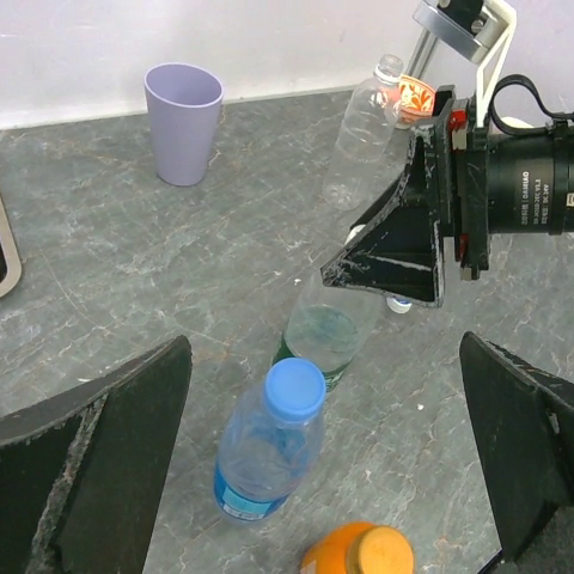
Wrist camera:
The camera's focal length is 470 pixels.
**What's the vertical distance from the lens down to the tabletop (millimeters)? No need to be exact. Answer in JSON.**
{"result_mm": 436}

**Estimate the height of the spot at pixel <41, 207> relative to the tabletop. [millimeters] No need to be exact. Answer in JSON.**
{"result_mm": 0}

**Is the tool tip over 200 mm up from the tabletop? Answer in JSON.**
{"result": true}

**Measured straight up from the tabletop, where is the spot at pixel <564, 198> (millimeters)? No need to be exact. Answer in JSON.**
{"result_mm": 316}

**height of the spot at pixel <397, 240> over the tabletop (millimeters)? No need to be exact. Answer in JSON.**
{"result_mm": 259}

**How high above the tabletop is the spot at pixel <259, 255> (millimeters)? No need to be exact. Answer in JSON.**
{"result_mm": 0}

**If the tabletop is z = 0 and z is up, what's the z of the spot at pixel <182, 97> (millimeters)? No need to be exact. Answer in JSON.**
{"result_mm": 90}

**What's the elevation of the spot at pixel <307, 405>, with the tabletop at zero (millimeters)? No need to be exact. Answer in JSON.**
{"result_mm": 220}

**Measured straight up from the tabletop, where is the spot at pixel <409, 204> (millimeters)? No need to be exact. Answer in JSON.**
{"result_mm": 284}

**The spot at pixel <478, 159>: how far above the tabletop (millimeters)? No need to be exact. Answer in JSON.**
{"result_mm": 319}

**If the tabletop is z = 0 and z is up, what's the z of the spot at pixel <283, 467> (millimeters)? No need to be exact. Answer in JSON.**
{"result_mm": 159}

